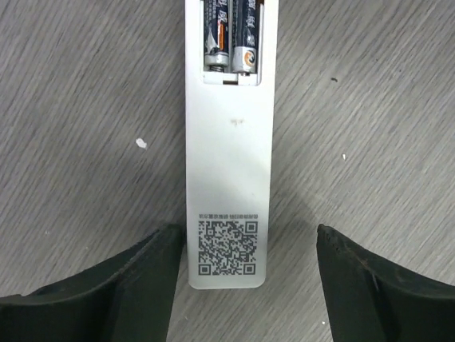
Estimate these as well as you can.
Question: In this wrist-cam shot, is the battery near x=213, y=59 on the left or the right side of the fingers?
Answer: left

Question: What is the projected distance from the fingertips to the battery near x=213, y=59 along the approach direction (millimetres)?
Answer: 36

